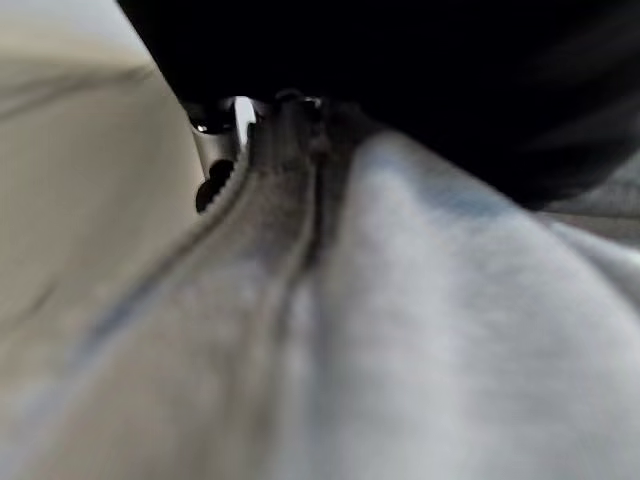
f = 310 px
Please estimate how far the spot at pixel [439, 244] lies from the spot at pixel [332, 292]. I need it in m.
0.03
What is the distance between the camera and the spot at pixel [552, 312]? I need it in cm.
7
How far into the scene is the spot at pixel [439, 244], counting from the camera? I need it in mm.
90
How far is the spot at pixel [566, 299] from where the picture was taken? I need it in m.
0.07
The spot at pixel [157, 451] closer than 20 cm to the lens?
Yes
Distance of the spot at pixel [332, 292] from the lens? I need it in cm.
8
